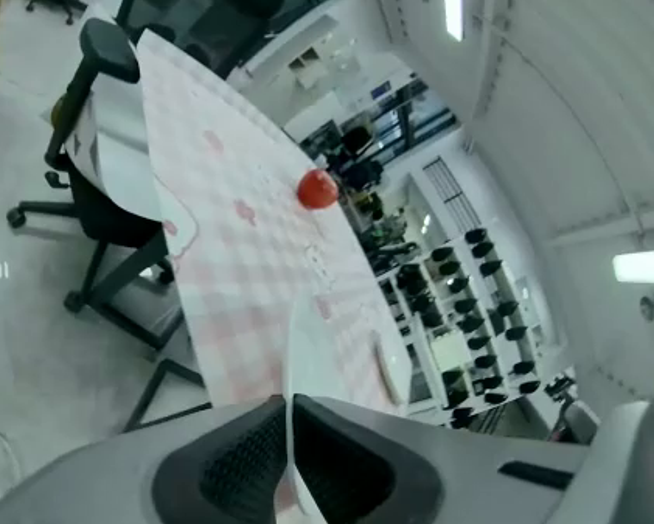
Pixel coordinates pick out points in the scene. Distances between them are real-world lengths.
Compute the norm of the vector from the spot at pixel (473,132) to the spot at pixel (222,226). -> 4.19 meters
Which has the larger depth value, the spot at pixel (222,226) or the spot at pixel (449,394)? -> the spot at pixel (449,394)
Which object, the spot at pixel (473,132) or the spot at pixel (466,415), has more distance to the camera? -> the spot at pixel (473,132)
In this image, is the spot at pixel (235,112) over 0.2 meters away from the camera? (Y/N) -> Y
Report the depth value at the spot at pixel (446,299). -> 2.63 meters
